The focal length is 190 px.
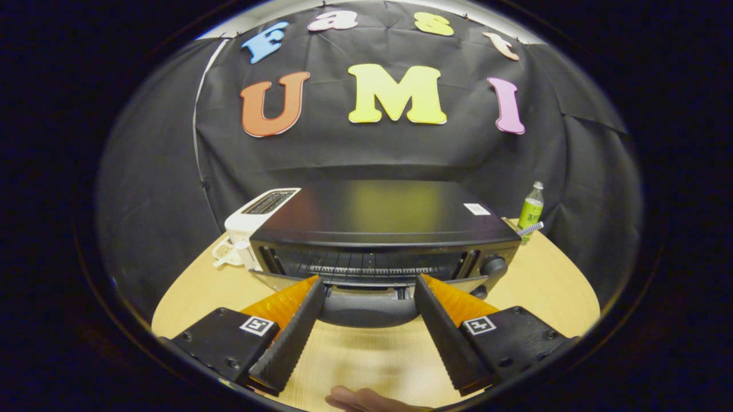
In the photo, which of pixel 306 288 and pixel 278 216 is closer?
pixel 306 288

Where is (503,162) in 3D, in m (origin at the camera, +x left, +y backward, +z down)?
(-0.528, -0.589, -0.233)

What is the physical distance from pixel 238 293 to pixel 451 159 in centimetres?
76.8

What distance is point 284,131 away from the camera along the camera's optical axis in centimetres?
56.8

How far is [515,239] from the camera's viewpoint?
169 mm

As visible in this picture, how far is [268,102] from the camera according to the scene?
0.519 m

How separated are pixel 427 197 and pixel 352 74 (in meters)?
0.613

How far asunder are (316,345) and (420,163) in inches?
25.15

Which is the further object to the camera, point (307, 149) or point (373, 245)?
point (307, 149)

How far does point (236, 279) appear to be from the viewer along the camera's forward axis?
0.334m

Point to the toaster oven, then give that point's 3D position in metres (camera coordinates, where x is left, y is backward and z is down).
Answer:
[381, 234], at (-0.010, -0.193, 0.025)

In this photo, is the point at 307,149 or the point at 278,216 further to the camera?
the point at 307,149

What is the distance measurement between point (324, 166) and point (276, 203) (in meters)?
0.302

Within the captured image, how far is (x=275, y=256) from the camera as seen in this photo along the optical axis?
216mm

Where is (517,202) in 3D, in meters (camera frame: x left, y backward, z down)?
(-0.655, -0.652, -0.058)

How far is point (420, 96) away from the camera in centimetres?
52.2

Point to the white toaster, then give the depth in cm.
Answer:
(257, 220), 29.3 cm

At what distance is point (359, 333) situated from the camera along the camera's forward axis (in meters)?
0.244

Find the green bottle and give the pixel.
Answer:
(531, 209)

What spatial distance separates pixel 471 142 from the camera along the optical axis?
1.849 ft

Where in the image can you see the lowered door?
(366, 302)
